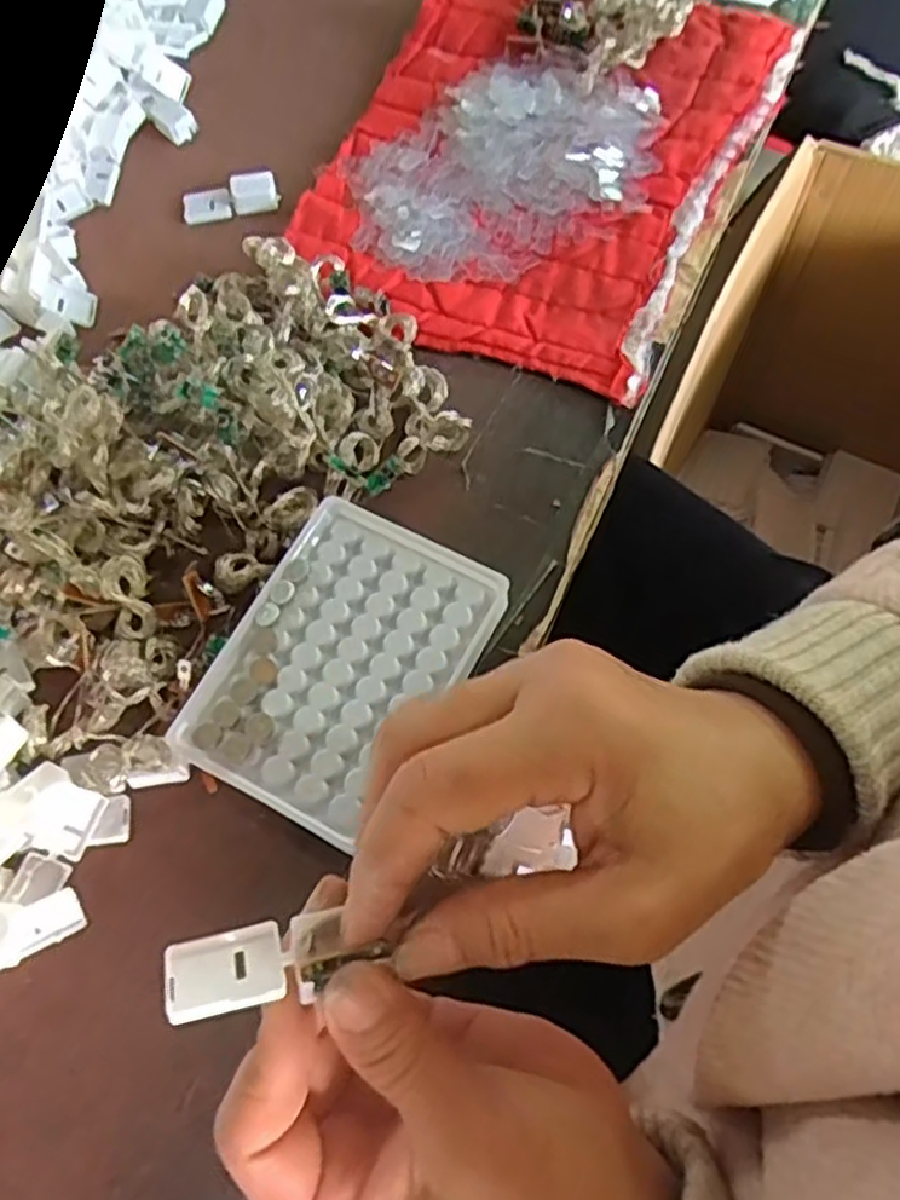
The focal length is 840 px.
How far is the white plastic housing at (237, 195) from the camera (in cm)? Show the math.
Opposite edges: (182, 207), (278, 190)
Actual size ≈ 5.7 cm
Size in the image = √((278 − 182)² + (207 − 190)²) = 97 px
Distance from the camera = focal length × actual size / size in the image = 840 × 5.7 / 97 = 49.4 cm
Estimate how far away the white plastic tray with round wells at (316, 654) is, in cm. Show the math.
Opposite edges: (427, 538), (256, 800)
Actual size ≈ 13.6 cm
Size in the image = √((427 − 256)² + (800 − 538)²) = 313 px
Distance from the camera = focal length × actual size / size in the image = 840 × 13.6 / 313 = 36.5 cm
